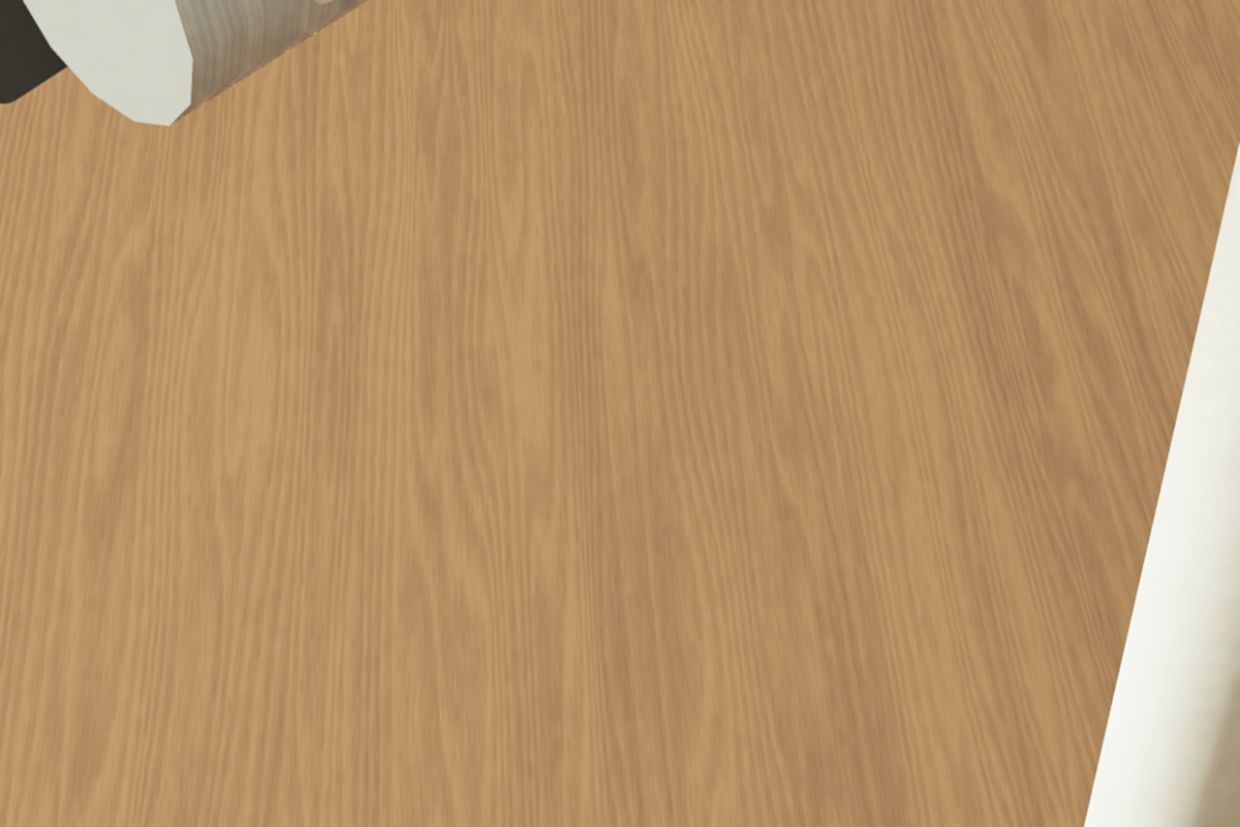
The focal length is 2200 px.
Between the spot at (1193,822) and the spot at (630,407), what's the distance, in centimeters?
41.6 centimetres.
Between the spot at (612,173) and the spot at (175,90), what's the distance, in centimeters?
63.3 centimetres.
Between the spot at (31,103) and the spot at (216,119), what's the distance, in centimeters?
9.0 centimetres.
